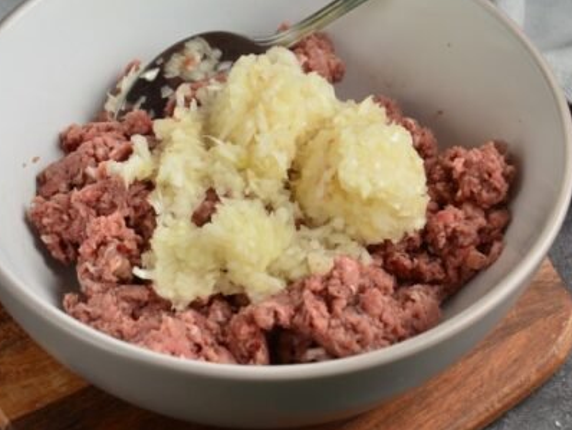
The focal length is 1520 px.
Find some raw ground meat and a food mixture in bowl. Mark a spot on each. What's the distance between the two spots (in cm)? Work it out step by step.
Raw ground meat: pixel (295, 311), depth ≈ 48.1 cm
Food mixture in bowl: pixel (266, 216), depth ≈ 51.2 cm
Offset across the image ≈ 3.0 cm
Depth offset = 51.2 − 48.1 = 3.1 cm
Total distance = √(offset across the image² + depth offset²) = √(3.0² + 3.1²) = 4.3 cm
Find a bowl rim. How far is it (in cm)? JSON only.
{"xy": [257, 371], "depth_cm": 44.1}
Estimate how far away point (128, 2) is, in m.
0.590
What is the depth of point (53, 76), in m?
0.572
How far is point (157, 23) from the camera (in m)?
0.599
